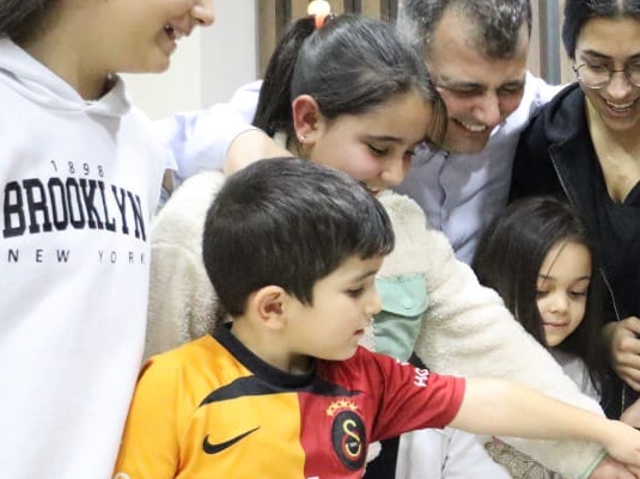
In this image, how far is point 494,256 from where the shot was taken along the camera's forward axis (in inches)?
84.3

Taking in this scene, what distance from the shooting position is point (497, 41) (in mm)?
2069

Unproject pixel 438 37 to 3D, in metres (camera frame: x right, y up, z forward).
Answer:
(0.22, 0.38, 2.13)

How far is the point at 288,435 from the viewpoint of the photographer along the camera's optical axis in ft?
4.83

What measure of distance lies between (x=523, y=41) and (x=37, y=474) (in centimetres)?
123

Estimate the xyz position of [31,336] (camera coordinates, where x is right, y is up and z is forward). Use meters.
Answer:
(-0.31, -0.11, 1.34)

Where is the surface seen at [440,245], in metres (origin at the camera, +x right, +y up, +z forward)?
(0.21, -0.01, 2.00)

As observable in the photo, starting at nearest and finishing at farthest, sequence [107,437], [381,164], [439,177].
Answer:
[107,437]
[381,164]
[439,177]

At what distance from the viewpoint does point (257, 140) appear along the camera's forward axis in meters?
1.88

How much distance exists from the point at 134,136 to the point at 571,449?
2.76ft

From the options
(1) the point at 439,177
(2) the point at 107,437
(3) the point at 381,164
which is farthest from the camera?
(1) the point at 439,177

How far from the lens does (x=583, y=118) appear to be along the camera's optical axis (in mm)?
2173

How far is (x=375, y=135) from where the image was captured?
6.10ft

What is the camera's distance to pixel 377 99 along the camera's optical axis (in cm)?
184

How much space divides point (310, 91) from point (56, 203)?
627 millimetres

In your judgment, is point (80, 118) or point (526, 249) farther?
point (526, 249)

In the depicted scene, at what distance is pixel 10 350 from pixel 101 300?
12 cm

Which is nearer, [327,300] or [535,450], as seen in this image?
[327,300]

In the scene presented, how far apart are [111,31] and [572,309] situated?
1040 millimetres

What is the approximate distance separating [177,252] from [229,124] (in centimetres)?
49

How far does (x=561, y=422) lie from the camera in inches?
68.0

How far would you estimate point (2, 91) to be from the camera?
1375mm

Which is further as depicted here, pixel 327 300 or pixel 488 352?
pixel 488 352
